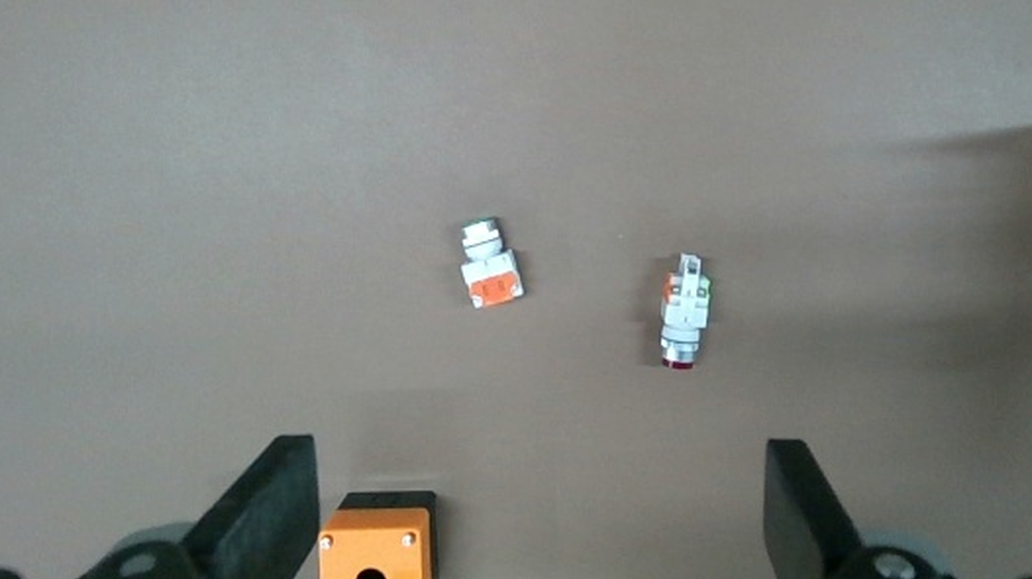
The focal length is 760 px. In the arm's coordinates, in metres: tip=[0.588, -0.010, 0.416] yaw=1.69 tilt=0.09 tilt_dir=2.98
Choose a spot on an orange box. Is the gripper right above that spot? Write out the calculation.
Orange box: at (375, 548)
Going straight down, the gripper lands at: (563, 276)
Offset right in the image ≈ -0.135 m
Offset up in the image ≈ -0.182 m
Image right, in the arm's axes = (cos(yaw), sin(yaw)) = (cos(1.69), sin(1.69)) = (-0.119, 0.993)
Image up, in the arm's axes = (-sin(yaw), cos(yaw)) = (-0.993, -0.119)
Move = offset right · image right + offset up · image up = -0.135 · (-0.119, 0.993) + (-0.182) · (-0.993, -0.119) = (0.197, -0.112) m
New position = tip + move = (0.588, -0.010) + (0.197, -0.112) = (0.785, -0.122) m
Length of the move = √(0.197² + (-0.112)²) = 0.227 m
Lined up (within 0.02 m)? 0.227 ≥ 0.02, so no
